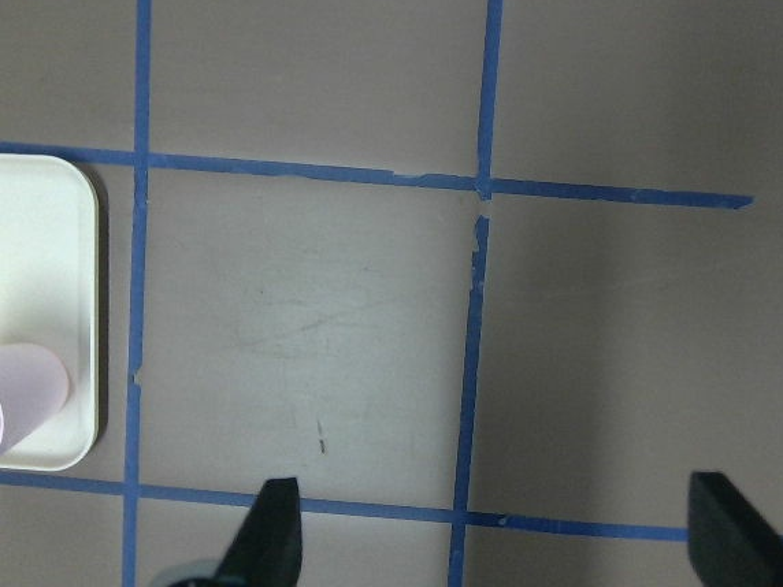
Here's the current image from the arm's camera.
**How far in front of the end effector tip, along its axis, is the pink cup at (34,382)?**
Around 9.9 inches to go.

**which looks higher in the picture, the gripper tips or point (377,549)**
The gripper tips are higher in the picture.

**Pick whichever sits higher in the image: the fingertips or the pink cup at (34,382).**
In the image, the pink cup at (34,382) appears higher than the fingertips.

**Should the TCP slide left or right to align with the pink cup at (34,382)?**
Left, as far as I can tell.

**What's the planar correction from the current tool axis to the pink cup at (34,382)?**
You'd move 11.1 inches left and 2.0 inches down.

